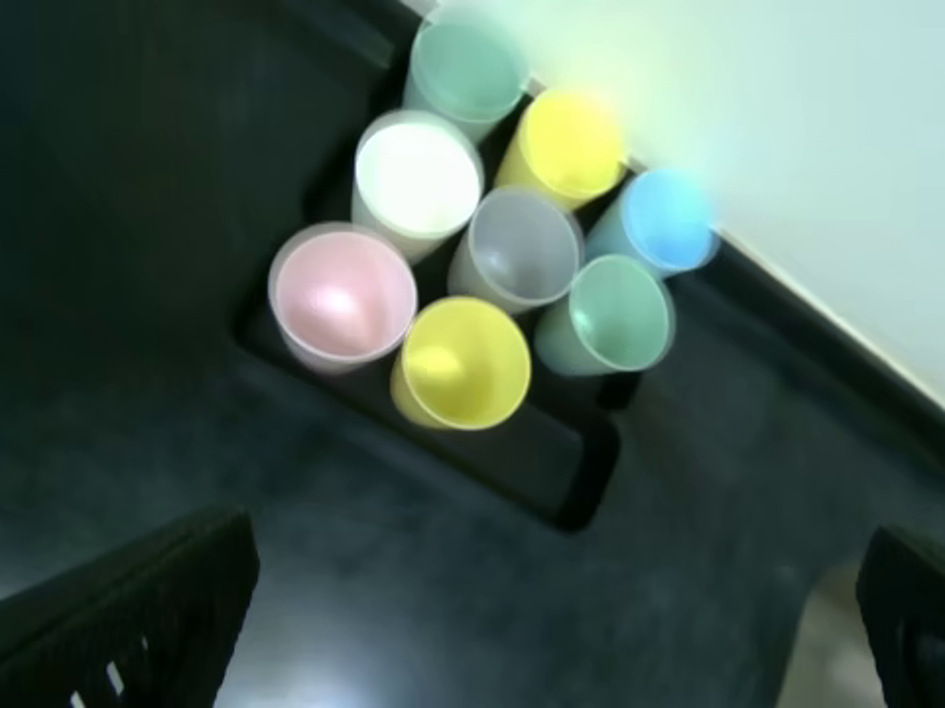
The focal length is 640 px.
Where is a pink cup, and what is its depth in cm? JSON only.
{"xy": [343, 294], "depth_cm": 39.2}
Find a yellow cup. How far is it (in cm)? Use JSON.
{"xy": [461, 370], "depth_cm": 42.2}
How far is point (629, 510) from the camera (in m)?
0.51
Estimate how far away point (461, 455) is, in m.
0.46
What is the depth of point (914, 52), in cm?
38.7
